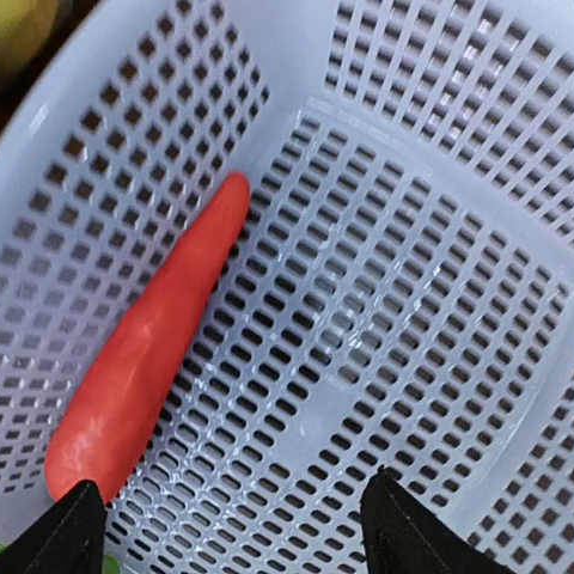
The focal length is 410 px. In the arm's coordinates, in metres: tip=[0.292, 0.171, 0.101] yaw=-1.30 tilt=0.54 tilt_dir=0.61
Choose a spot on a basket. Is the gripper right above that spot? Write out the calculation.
Basket: pixel (404, 319)
Going straight down, the gripper lands at: (271, 419)
Error right in the image ≈ 0.062 m
Error up in the image ≈ 0.044 m
Image right, in the arm's axes = (cos(yaw), sin(yaw)) = (cos(-1.30), sin(-1.30)) = (0.267, -0.964)
Image up, in the arm's axes = (-sin(yaw), cos(yaw)) = (0.964, 0.267)
Move = error right × image right + error up × image up = 0.062 × (0.267, -0.964) + 0.044 × (0.964, 0.267) = (0.059, -0.048) m
Goal = tip + move = (0.292, 0.171) + (0.059, -0.048) = (0.351, 0.123) m
Distance to move = √(0.059² + (-0.048)²) = 0.076 m
Lined up (within 0.02 m)? 0.076 ≥ 0.02, so no
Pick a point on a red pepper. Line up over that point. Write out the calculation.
Red pepper: pixel (98, 443)
Going straight down, the gripper lands at: (271, 419)
Error right in the image ≈ -0.066 m
Error up in the image ≈ -0.005 m
Image right, in the arm's axes = (cos(yaw), sin(yaw)) = (cos(-1.30), sin(-1.30)) = (0.267, -0.964)
Image up, in the arm's axes = (-sin(yaw), cos(yaw)) = (0.964, 0.267)
Move = error right × image right + error up × image up = -0.066 × (0.267, -0.964) + (-0.005) × (0.964, 0.267) = (-0.022, 0.062) m
Goal = tip + move = (0.292, 0.171) + (-0.022, 0.062) = (0.270, 0.233) m
Distance to move = √((-0.022)² + 0.062²) = 0.066 m
Lined up before the move (within 0.02 m)? 0.066 ≥ 0.02, so no
